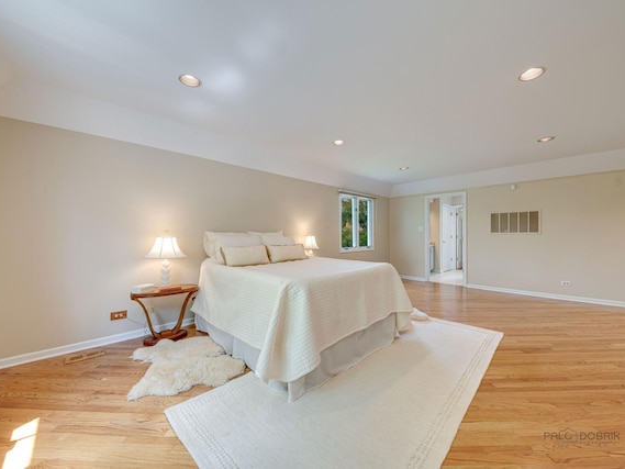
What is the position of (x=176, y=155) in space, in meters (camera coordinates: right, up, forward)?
(-1.63, 0.95, 3.04)

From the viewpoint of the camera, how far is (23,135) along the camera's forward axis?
2.25 metres

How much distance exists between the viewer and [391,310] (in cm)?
251

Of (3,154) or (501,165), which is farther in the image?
(501,165)

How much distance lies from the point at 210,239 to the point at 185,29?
83.6 inches

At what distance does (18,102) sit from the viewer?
220 cm

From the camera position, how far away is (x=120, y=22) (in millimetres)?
1537

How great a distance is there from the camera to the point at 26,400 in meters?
1.72

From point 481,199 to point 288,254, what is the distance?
419 cm

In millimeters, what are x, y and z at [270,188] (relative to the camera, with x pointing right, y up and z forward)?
(-647, 733, 3943)

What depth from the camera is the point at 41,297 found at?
2.32 meters

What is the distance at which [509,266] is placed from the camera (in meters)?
4.55

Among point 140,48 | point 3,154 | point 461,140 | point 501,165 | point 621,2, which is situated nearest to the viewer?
point 621,2

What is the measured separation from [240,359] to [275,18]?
254cm

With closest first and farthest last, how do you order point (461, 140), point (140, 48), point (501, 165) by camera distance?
point (140, 48), point (461, 140), point (501, 165)

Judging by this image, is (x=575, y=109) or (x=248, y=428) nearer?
(x=248, y=428)

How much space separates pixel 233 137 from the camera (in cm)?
331

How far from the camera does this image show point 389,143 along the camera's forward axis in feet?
11.1

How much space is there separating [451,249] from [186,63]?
7511 mm

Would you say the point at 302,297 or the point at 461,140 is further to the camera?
the point at 461,140

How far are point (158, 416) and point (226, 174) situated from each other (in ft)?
9.00

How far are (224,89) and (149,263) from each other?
205 cm

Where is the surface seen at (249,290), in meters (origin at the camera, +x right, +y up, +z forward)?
(-0.53, -0.48, 2.12)
